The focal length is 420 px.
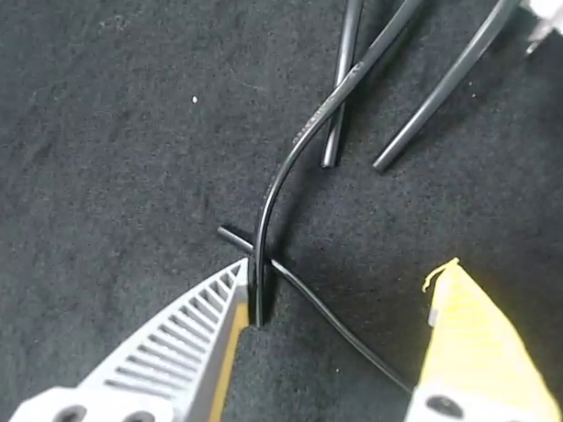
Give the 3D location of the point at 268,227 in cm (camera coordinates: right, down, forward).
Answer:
(-0.4, 0.6, 14.5)

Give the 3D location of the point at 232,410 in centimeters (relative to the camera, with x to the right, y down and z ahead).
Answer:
(-1.7, 6.8, 14.4)

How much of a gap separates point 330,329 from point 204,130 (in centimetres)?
8.3

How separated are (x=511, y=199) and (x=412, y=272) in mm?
37

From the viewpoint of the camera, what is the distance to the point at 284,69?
0.485ft

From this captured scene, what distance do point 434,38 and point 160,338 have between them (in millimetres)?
122

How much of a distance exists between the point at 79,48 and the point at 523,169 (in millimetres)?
170

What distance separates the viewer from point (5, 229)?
0.170m

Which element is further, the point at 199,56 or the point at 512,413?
the point at 199,56

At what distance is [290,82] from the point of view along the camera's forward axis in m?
0.147

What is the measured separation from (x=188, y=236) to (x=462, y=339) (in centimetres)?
9.4

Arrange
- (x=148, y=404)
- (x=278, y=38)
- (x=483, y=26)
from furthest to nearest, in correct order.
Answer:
(x=278, y=38), (x=483, y=26), (x=148, y=404)

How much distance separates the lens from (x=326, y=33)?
0.146 metres

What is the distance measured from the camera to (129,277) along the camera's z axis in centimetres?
15.6

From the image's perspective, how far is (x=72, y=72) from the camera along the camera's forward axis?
0.553ft

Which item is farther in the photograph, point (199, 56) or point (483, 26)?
point (199, 56)

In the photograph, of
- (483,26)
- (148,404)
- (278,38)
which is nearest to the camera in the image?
(148,404)

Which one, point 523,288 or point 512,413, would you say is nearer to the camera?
point 512,413

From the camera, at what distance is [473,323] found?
10.3cm

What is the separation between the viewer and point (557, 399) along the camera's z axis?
12.2cm

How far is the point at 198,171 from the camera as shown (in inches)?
6.00

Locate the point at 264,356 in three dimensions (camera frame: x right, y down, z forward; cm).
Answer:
(-0.6, 4.9, 14.2)

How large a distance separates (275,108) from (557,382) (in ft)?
0.398
